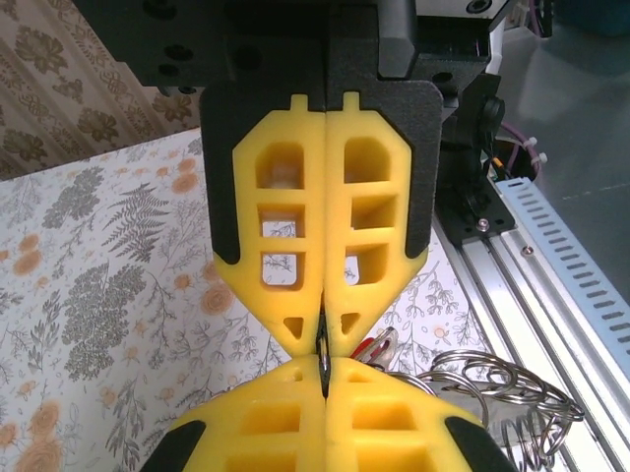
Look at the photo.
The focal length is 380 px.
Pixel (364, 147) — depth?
8.9 cm.
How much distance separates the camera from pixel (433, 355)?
34.6 cm.
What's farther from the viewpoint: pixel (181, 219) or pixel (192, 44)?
Pixel (181, 219).
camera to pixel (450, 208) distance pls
43.1 cm.
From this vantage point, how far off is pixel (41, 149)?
69.6 cm.
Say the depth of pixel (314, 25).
8.2 cm.
